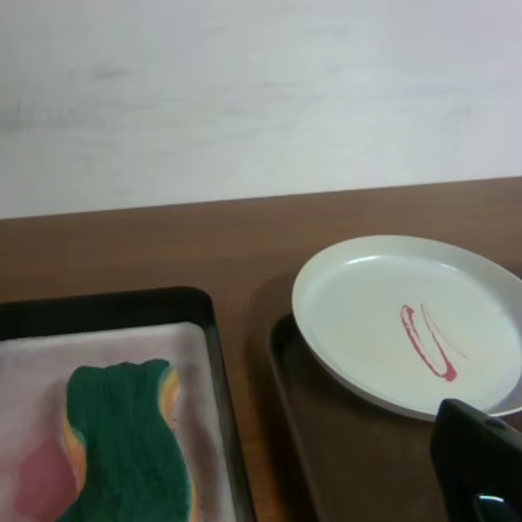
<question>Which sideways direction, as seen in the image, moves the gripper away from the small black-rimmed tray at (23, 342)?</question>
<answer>right</answer>
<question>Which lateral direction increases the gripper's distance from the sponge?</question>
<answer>right</answer>
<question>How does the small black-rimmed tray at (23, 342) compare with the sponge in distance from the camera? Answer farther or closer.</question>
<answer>farther</answer>
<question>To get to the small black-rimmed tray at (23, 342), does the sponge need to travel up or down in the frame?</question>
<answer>up</answer>
